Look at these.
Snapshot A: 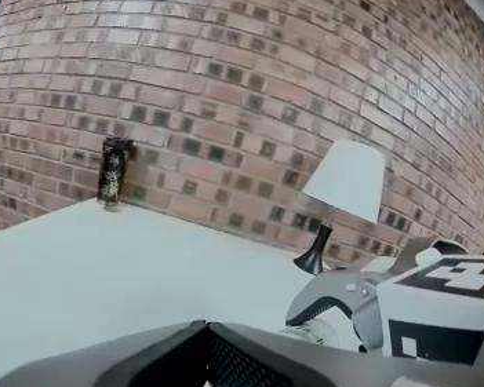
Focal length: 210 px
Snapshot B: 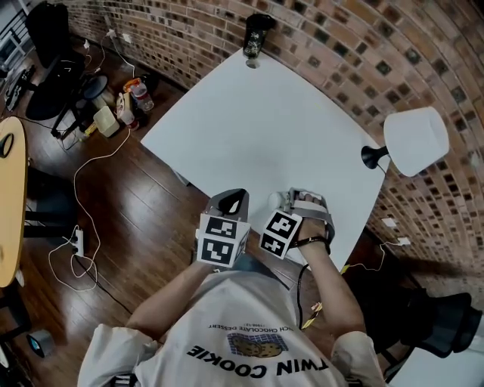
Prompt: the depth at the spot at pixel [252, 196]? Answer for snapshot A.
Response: 66.2 cm

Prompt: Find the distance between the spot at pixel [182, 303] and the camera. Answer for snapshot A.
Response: 26.7 cm

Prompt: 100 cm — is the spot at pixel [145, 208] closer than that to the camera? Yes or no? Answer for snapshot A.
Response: yes

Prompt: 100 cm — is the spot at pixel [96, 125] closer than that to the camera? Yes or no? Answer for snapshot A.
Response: yes

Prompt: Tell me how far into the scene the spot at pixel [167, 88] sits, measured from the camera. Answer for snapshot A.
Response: 58.7 cm

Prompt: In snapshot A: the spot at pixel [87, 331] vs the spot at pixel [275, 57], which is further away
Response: the spot at pixel [275, 57]

